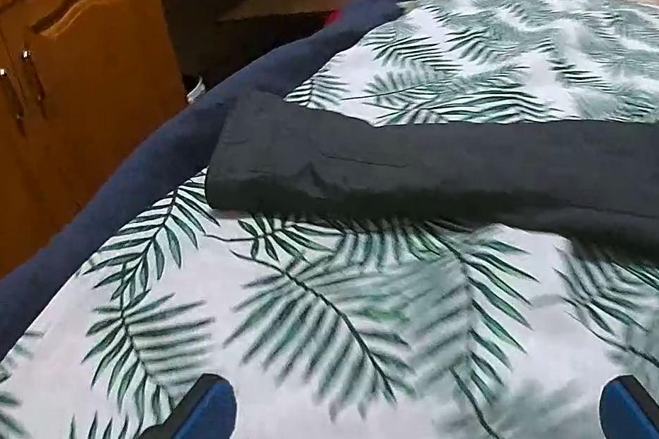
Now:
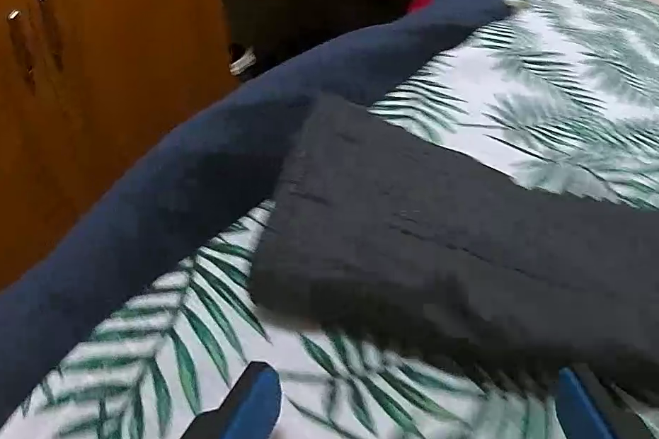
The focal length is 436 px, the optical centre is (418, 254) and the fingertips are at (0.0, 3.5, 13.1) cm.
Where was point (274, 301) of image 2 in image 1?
[220, 201]
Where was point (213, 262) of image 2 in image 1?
[186, 191]
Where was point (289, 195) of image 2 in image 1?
[224, 144]
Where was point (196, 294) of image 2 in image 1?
[177, 207]
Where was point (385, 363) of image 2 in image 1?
[285, 226]
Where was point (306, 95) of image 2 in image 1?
[236, 96]
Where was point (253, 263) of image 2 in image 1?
[206, 183]
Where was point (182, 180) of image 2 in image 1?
[164, 154]
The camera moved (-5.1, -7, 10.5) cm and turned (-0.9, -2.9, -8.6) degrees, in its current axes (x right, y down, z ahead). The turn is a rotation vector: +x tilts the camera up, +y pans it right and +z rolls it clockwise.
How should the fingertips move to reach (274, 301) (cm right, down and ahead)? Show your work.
Match in image 1: (220, 201)
Lens distortion: too large to triangulate
Depth by eye ≈ 14.5 cm
Right of the camera ≈ -5.0 cm
Down from the camera ≈ 1.6 cm
From the fingertips = (right, down, depth) − fingertips = (-5.0, 1.6, 14.5) − (0.0, 3.5, 13.1) = (-5.0, -1.9, 1.4) cm
Would the fingertips close on that exact spot? no
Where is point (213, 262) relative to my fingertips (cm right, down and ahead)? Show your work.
Match in image 1: (186, 191)
Lens distortion: too large to triangulate
Depth by eye ≈ 16.0 cm
Right of the camera ≈ -8.2 cm
Down from the camera ≈ 0.3 cm
From the fingertips = (right, down, depth) − fingertips = (-8.2, 0.3, 16.0) − (0.0, 3.5, 13.1) = (-8.2, -3.2, 2.9) cm
Would the fingertips close on that exact spot? no
